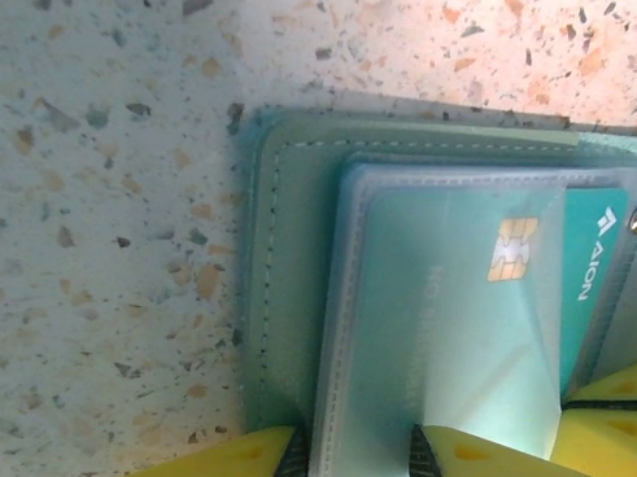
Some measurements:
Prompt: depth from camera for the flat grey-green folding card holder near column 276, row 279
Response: 8.0 cm

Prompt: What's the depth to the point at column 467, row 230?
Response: 8.1 cm

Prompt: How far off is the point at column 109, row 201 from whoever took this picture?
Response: 6.9 cm

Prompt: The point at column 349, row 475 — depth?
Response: 9.2 cm

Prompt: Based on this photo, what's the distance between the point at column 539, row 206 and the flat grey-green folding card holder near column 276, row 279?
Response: 4.6 cm

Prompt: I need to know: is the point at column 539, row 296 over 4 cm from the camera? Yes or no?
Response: Yes

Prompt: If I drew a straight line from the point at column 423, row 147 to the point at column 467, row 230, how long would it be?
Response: 1.5 cm

